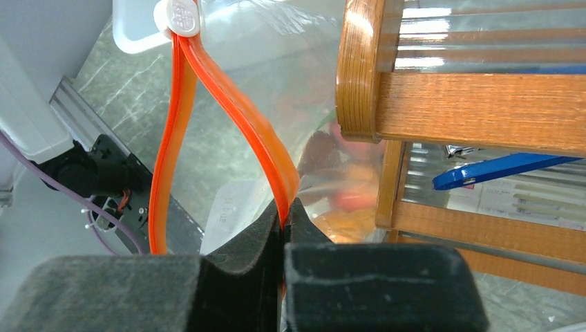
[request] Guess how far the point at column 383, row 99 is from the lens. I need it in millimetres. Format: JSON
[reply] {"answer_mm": 90}
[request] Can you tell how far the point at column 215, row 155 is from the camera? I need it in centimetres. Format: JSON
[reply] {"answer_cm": 46.7}
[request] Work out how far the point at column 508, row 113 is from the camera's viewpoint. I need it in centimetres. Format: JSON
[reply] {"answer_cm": 7.8}
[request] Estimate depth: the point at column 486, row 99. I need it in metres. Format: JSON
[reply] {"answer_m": 0.080}
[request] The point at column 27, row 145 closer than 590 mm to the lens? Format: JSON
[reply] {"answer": true}
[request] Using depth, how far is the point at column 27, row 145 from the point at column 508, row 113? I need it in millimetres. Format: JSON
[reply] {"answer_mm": 487}
